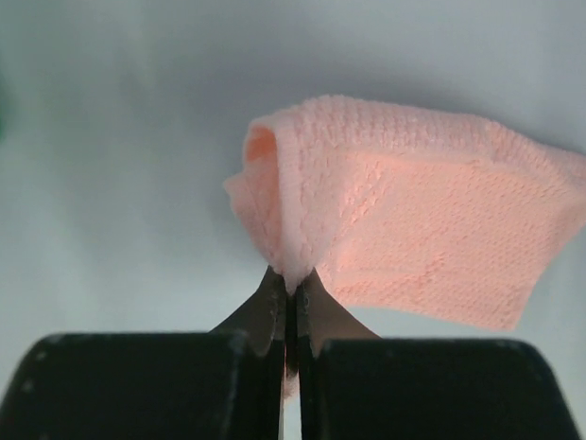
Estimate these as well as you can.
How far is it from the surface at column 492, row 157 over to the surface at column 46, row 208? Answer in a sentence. The distance separating the surface at column 492, row 157 and the surface at column 46, row 208 is roughly 9.8 inches.
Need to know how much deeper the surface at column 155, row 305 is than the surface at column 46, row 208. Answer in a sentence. Along the depth axis, the surface at column 155, row 305 lies beyond the surface at column 46, row 208 by 1.3 inches.
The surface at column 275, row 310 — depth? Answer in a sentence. The distance from the camera to the surface at column 275, row 310 is 3.6 inches.
